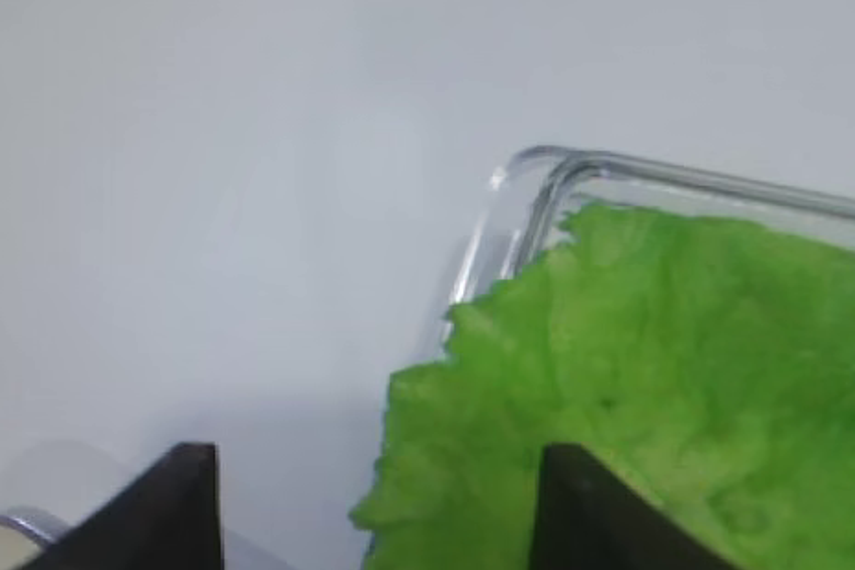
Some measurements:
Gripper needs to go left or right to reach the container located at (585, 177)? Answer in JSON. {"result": "right"}
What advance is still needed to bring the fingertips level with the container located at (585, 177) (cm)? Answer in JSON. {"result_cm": 5.3}
